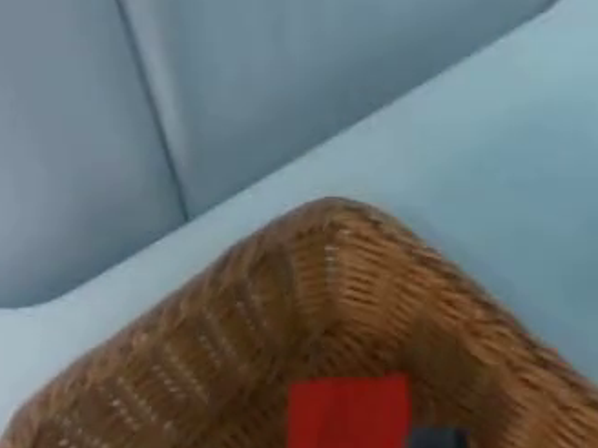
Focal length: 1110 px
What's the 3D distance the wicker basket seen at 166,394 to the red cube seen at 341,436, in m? 0.090
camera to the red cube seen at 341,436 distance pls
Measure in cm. 43.5
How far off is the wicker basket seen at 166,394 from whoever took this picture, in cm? 48.7
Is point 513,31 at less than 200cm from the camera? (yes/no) yes
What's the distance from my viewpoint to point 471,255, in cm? 54.9
